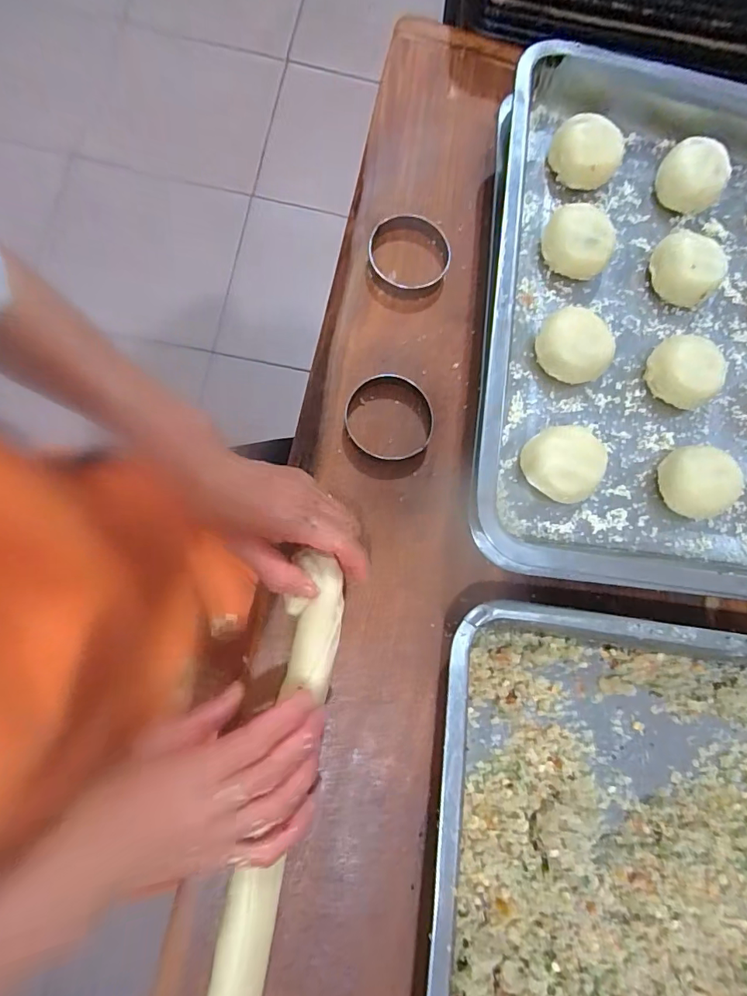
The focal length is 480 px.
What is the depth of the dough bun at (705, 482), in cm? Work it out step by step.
Edges: (656, 482), (744, 482)
Physical size parallel to the image plane ≈ 6.3 cm
Apparent size = 744 - 656 = 88 px
Depth = focal length × physical size / apparent size = 480 × 6.3 / 88 = 34.4 cm
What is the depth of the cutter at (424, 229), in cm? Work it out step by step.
Edges: (366, 254), (451, 254)
Physical size parallel to the image plane ≈ 7.0 cm
Apparent size = 451 - 366 = 85 px
Depth = focal length × physical size / apparent size = 480 × 7.0 / 85 = 39.5 cm
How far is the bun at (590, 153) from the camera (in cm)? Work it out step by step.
Edges: (586, 113), (586, 193)
Physical size parallel to the image plane ≈ 6.3 cm
Apparent size = 193 - 113 = 80 px
Depth = focal length × physical size / apparent size = 480 × 6.3 / 80 = 37.8 cm
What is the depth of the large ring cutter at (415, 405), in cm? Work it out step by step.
Edges: (388, 372), (388, 464)
Physical size parallel to the image plane ≈ 7.0 cm
Apparent size = 464 - 372 = 92 px
Depth = focal length × physical size / apparent size = 480 × 7.0 / 92 = 36.5 cm
